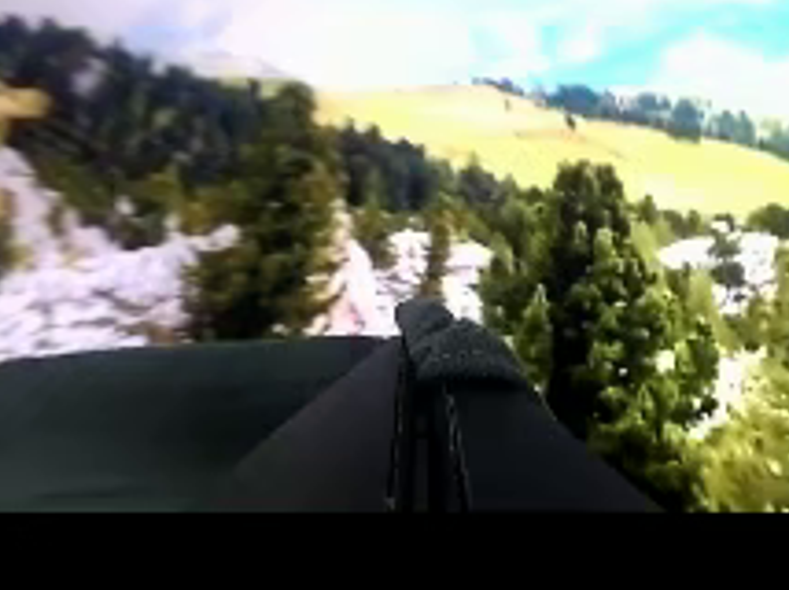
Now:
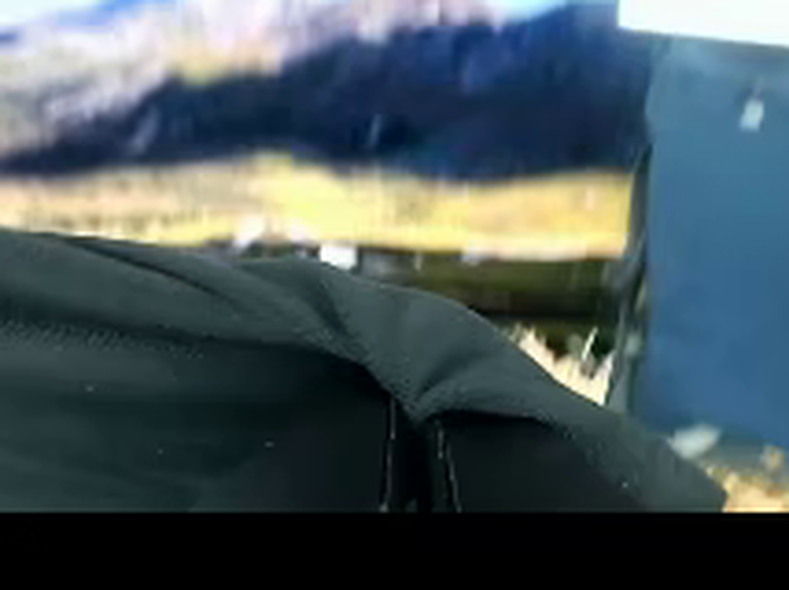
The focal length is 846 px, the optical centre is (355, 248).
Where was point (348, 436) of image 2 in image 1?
on the gripper
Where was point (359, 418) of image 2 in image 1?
on the gripper
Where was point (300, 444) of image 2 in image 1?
on the gripper
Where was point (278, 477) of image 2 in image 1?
on the gripper
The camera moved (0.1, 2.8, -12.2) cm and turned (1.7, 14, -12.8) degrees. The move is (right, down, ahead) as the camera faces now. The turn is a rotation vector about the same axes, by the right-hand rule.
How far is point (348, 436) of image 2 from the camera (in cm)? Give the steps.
In image 1: it moves with the camera, so can't triangulate
Depth ≈ 12.4 cm
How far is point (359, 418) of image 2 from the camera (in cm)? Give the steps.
In image 1: it moves with the camera, so can't triangulate
Depth ≈ 13.1 cm
